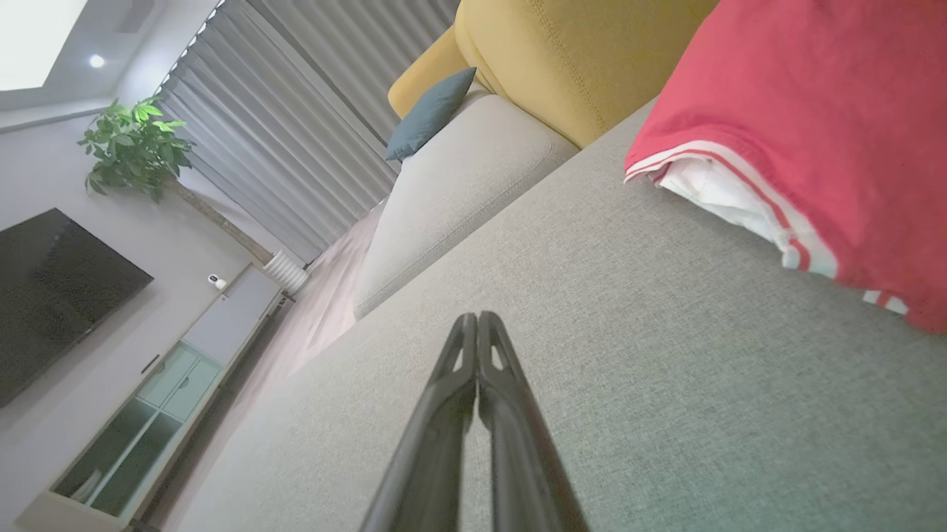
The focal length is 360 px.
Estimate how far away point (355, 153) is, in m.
3.657
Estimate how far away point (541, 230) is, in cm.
33.7
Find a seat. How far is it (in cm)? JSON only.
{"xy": [628, 384], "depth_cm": 18.7}
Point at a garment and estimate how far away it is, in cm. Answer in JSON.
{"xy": [814, 111], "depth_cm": 14.7}
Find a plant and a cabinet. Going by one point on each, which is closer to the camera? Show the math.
Plant: at (132, 145), depth ≈ 256.4 cm
Cabinet: at (171, 384), depth ≈ 204.1 cm
Compare the depths: 204.1 < 256.4
Closer to the camera: cabinet
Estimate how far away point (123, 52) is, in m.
2.953
